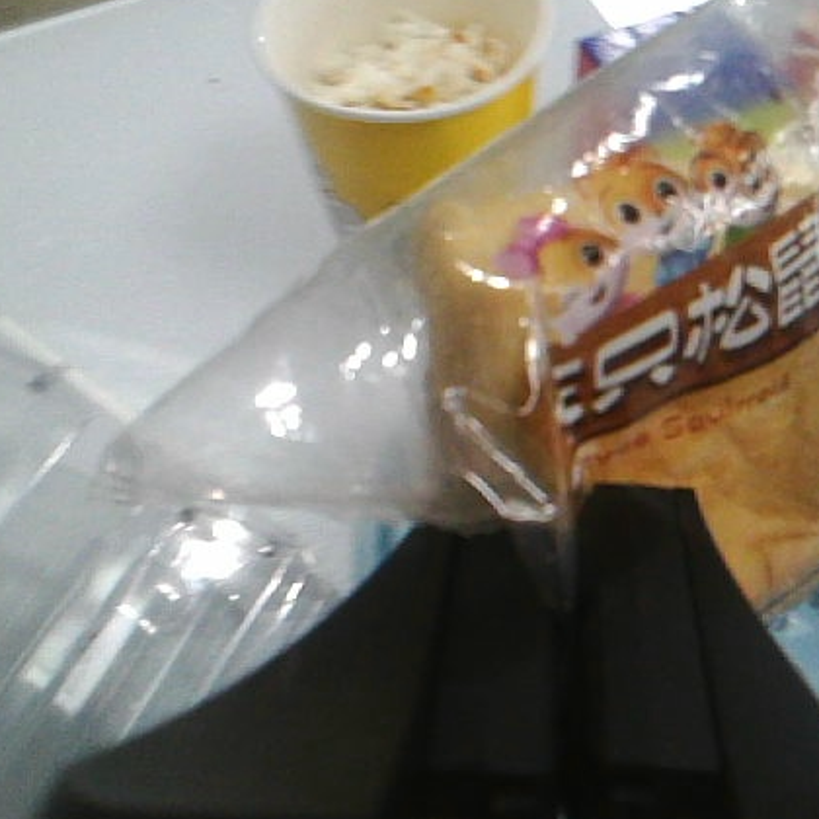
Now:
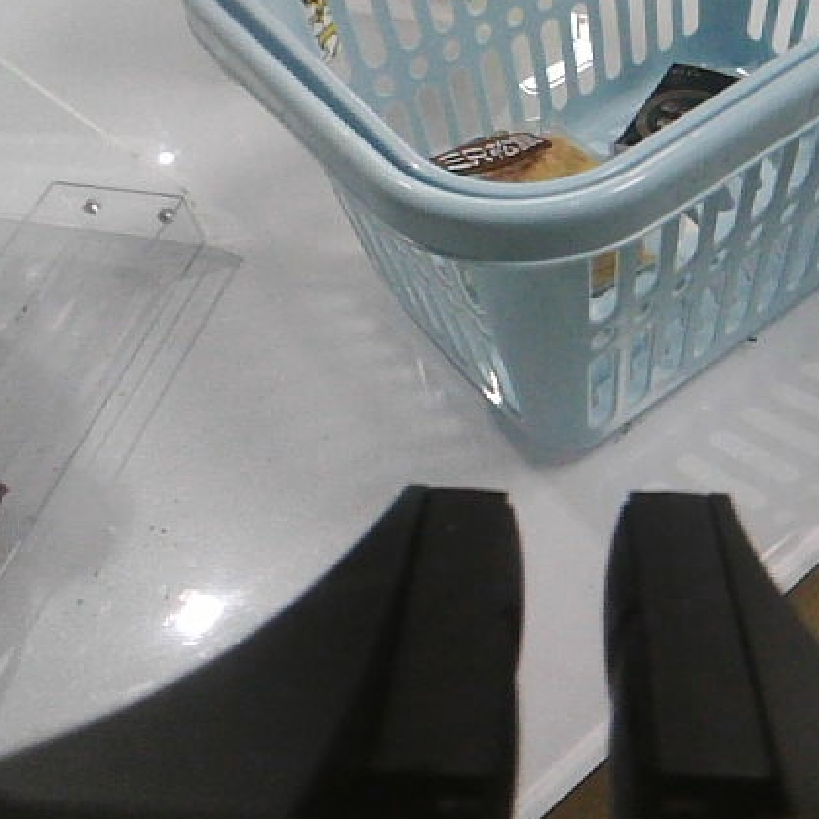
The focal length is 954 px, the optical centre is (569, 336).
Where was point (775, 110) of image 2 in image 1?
out of view
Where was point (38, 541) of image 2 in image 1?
out of view
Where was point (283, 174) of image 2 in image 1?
hidden
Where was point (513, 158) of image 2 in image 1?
hidden
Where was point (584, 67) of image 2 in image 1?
hidden
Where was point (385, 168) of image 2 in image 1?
out of view
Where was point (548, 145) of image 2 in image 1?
hidden
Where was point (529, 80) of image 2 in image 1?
hidden
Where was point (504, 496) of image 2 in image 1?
on the gripper
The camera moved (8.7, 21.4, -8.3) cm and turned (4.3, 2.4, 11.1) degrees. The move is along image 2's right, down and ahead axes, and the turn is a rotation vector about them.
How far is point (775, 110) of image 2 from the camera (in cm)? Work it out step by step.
In image 1: out of view, so can't triangulate
Estimated depth ≈ 27.8 cm
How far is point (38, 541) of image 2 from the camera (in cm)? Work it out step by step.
In image 1: out of view, so can't triangulate
Estimated depth ≈ 41.8 cm
